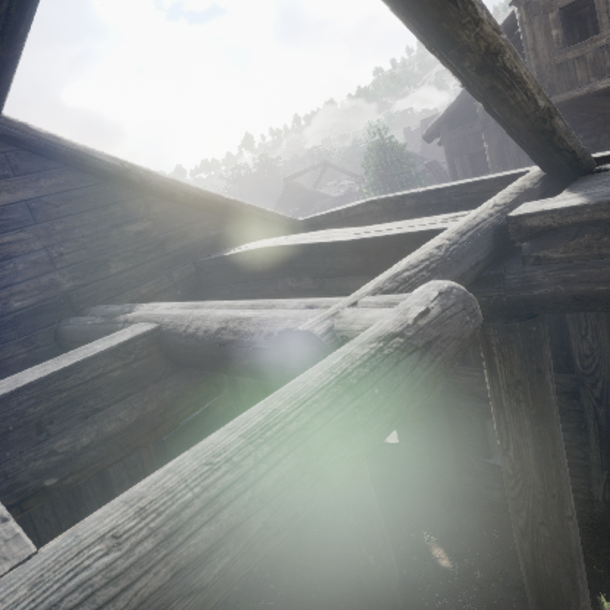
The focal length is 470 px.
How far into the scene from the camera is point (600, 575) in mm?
6934

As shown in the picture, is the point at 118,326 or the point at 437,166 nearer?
the point at 118,326

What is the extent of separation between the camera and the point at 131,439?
3.43 meters

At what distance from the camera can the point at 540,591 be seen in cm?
509

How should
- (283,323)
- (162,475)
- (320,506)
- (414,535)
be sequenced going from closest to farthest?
(162,475)
(283,323)
(414,535)
(320,506)

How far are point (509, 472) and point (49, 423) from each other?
4.09m

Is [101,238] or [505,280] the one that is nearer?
[505,280]

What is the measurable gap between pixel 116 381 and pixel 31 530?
3.42 metres

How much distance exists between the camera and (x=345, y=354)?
76.6 inches

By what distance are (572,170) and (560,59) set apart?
29.0 ft

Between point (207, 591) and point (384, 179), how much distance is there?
91.8 feet

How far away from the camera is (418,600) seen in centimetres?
721

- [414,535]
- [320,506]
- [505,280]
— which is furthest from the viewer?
[320,506]

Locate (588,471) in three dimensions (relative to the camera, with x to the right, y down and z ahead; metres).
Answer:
(4.06, 2.38, 7.20)

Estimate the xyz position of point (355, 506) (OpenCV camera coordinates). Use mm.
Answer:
(647, 2682, 6471)

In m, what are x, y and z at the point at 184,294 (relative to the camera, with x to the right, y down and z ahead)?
(-1.77, -0.17, 6.70)

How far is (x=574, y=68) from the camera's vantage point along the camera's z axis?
1163 centimetres

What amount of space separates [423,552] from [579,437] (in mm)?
3092

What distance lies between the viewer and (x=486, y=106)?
403cm

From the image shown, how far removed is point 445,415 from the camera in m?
8.28

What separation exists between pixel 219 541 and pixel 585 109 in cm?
1429

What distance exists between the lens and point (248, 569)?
1.47 m

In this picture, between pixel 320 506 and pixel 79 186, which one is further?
pixel 320 506
